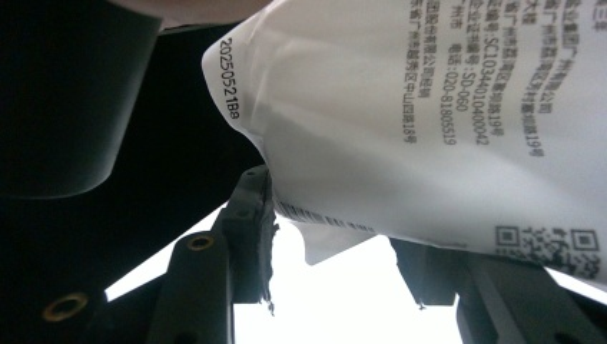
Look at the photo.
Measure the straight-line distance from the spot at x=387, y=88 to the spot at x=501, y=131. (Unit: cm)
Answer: It comes to 2.4 cm.
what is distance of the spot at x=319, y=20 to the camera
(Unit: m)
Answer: 0.073 m or so.
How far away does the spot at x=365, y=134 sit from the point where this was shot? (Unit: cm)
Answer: 6.9 cm.
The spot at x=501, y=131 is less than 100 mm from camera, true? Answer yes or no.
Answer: yes
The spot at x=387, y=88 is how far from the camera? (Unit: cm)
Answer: I'd say 6.7 cm.
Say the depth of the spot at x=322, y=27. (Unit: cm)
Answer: 7.3 cm from the camera.
